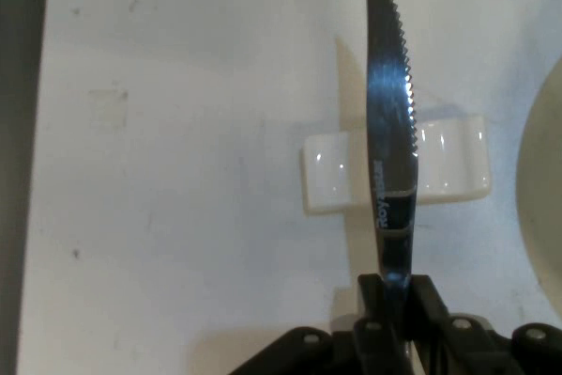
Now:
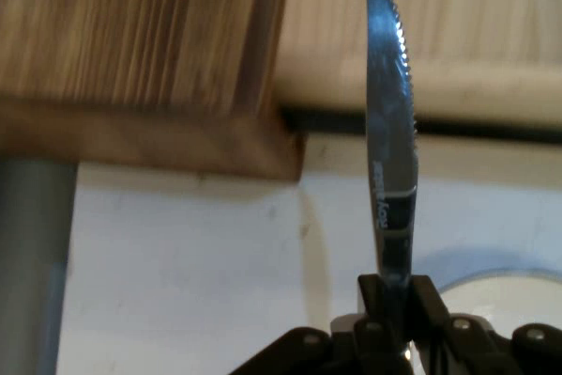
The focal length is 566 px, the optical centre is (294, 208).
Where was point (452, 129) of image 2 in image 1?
out of view
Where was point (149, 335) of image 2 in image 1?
[183, 58]
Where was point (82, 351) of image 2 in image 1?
[80, 79]
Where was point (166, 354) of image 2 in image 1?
[209, 86]
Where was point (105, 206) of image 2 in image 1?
out of view
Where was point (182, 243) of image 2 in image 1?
out of view
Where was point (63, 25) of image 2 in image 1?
out of view
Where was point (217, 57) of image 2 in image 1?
out of view
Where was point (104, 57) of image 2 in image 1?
out of view
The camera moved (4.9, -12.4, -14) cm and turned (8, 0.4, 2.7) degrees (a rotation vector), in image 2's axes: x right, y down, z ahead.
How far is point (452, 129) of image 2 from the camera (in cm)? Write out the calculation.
Match in image 1: out of view, so can't triangulate
Estimated depth ≈ 32.9 cm
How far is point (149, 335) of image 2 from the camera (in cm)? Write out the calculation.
Match in image 1: (183, 58)
Lens distortion: small
Without the rotation = (183, 58) rotated by (-8, -0.4, -2.7) degrees = (177, 145)
Disparity in y = 145 - 335 = -190 px
Pixels from centre = 145 - 208 = -63 px
Depth = (focal length · move down - pixels from centre · move ahead) / disparity = (566 · (-12.4) - (-63) · (-14)) / (-190) = (-7018.4 - 882) / (-190) = -7900.4 / (-190) = 41.6 cm
